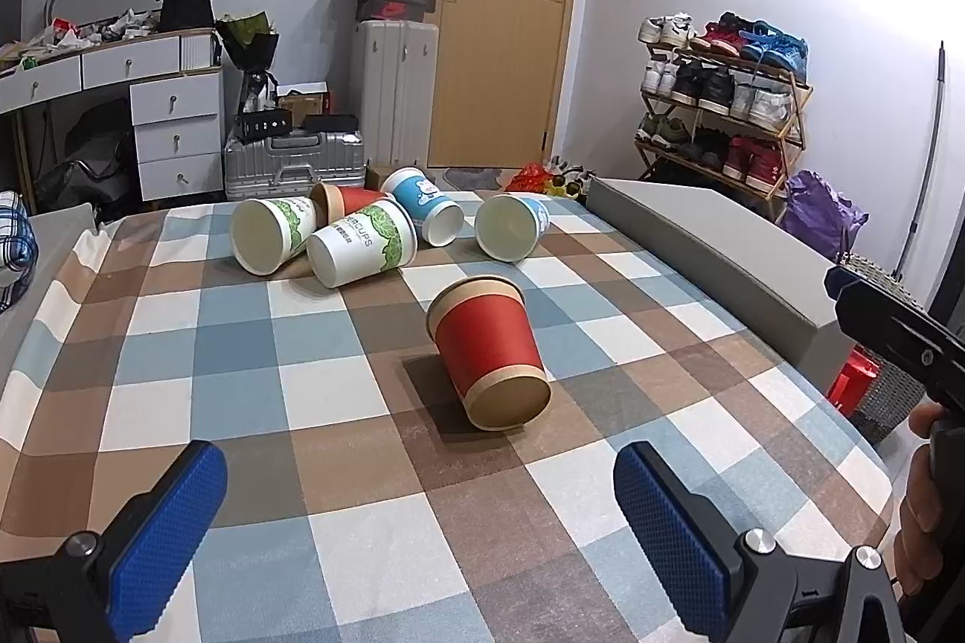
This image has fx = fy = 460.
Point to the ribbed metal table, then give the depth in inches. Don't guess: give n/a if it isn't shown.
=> n/a
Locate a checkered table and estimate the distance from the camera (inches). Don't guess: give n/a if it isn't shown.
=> <271, 374>, 12.0 inches
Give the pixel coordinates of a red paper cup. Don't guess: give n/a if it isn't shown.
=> <489, 350>
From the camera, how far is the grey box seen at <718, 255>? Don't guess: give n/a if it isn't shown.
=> In this image, the depth of the grey box seen at <718, 255> is roughly 18.1 inches.
